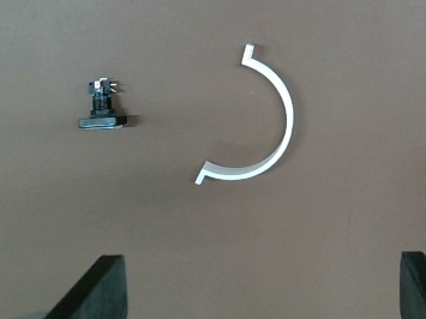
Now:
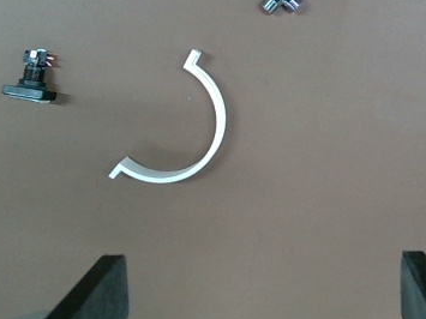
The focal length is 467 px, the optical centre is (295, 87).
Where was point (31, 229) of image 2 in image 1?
[135, 247]
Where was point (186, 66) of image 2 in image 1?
[244, 62]
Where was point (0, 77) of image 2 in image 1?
[72, 113]
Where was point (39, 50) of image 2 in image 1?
[101, 80]
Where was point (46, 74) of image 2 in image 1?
[113, 101]
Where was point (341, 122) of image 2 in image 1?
[405, 81]
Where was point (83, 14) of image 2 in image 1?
[134, 36]
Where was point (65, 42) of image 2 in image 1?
[123, 66]
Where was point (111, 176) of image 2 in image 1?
[197, 183]
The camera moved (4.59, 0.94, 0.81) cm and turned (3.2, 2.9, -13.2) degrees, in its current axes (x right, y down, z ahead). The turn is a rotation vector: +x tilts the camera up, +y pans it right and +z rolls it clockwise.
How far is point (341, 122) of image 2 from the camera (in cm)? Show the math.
In image 1: (405, 81)
Lens distortion: small
Corrected for the turn = (405, 81) rotated by (-3.2, -2.9, 13.2) degrees = (376, 129)
Parallax in x = 376 - 341 = 35 px
Pixels from centre = 376 - 295 = 81 px
Depth = (focal length * move right - pixels from centre * move ahead) / parallax = (467 * 4.59 - 81 * 0.81) / 35 = (2143.53 - 65.61) / 35 = 2077.92 / 35 = 59.4 cm
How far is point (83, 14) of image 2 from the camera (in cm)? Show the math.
In image 1: (134, 36)
Lens distortion: small
Corrected for the turn = (134, 36) rotated by (-3.2, -2.9, 13.2) degrees = (122, 23)
Parallax in x = 122 - 83 = 39 px
Pixels from centre = 122 - 295 = -173 px
Depth = (focal length * move right - pixels from centre * move ahead) / parallax = (467 * 4.59 - (-173) * 0.81) / 39 = (2143.53 - (-140.13)) / 39 = 2283.66 / 39 = 58.6 cm
